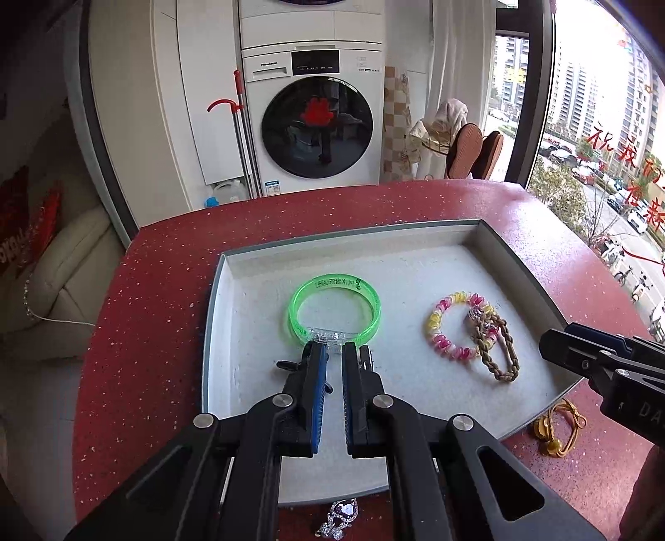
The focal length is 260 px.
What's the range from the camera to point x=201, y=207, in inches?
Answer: 38.4 inches
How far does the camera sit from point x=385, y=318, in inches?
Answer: 8.3 inches
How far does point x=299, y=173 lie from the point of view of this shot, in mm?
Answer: 1122 millimetres
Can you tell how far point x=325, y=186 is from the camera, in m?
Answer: 1.207 metres
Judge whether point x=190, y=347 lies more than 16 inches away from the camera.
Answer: no
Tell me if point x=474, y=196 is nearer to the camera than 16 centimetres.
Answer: no
